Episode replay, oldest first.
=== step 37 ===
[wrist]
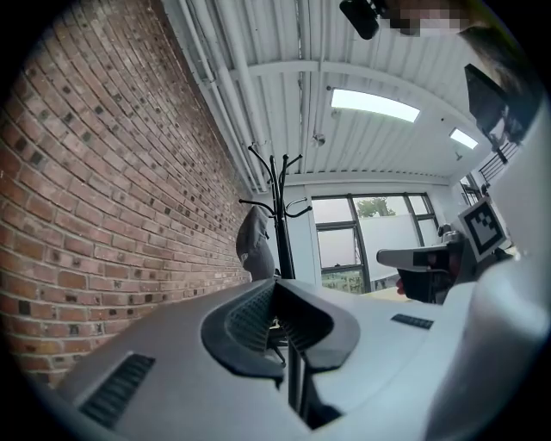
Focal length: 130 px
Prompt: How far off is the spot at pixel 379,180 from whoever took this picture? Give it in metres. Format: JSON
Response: {"value_m": 2.38}

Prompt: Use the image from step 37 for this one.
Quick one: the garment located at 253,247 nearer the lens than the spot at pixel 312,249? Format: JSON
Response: {"value": true}

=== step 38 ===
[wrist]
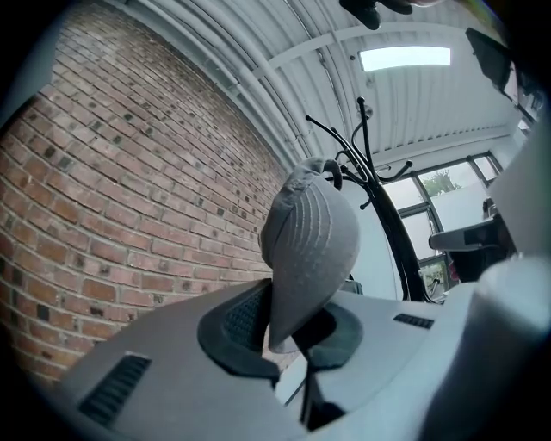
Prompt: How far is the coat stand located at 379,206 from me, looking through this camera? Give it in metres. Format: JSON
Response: {"value_m": 0.29}

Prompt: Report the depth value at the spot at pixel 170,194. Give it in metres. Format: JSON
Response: {"value_m": 0.41}

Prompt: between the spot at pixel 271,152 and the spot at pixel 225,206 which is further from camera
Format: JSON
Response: {"value": "spot at pixel 271,152"}

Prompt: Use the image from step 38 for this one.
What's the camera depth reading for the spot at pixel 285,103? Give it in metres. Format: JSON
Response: {"value_m": 0.98}

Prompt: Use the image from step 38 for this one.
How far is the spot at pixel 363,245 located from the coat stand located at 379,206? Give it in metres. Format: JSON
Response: {"value_m": 1.65}

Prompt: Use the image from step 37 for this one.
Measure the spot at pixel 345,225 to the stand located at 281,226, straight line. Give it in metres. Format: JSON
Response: {"value_m": 2.40}

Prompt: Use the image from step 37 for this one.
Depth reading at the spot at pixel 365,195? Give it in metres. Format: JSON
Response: {"value_m": 2.67}

